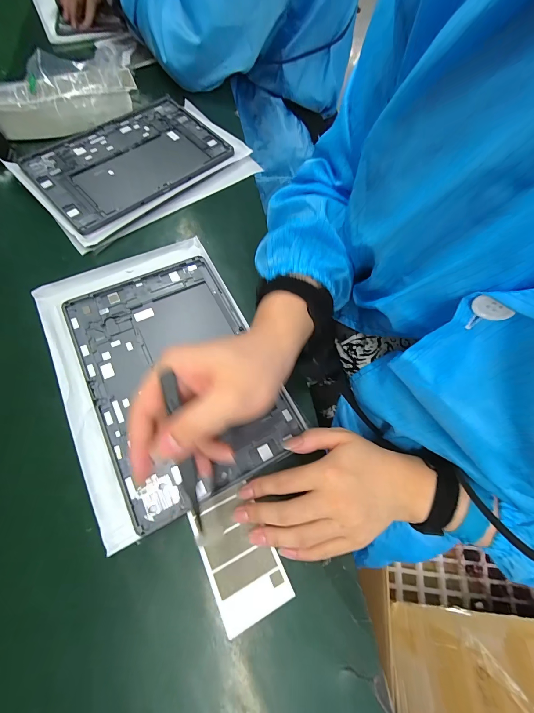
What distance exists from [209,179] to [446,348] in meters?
0.398

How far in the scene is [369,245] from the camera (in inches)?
8.45

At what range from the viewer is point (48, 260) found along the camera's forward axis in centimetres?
37.1

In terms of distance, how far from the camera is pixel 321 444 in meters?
0.273

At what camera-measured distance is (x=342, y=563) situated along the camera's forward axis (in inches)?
9.99

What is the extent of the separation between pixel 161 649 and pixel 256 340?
24.6cm

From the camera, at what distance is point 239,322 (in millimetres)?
335

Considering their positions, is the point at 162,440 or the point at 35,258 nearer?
the point at 162,440

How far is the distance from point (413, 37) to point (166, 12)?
1.845ft

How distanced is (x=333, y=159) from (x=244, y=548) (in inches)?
14.11

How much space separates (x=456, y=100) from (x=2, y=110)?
0.586 meters

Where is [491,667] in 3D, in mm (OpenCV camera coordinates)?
(438, 607, 583)

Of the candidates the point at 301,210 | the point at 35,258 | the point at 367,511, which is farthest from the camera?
the point at 35,258

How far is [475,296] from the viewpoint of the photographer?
0.164m

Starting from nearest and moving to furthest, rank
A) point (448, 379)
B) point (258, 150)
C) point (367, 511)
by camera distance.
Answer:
point (448, 379) < point (367, 511) < point (258, 150)

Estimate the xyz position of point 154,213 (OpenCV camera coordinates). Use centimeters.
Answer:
(-15.1, -19.2, 40.2)

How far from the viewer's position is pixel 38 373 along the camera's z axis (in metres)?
0.400

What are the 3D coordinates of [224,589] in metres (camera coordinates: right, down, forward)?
(-0.034, 0.185, 0.238)

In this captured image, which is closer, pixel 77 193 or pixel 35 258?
pixel 35 258

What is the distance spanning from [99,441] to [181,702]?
8.01 inches

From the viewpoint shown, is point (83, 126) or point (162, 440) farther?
point (83, 126)

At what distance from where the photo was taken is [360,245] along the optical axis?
0.225 meters

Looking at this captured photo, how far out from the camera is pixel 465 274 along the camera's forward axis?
166mm
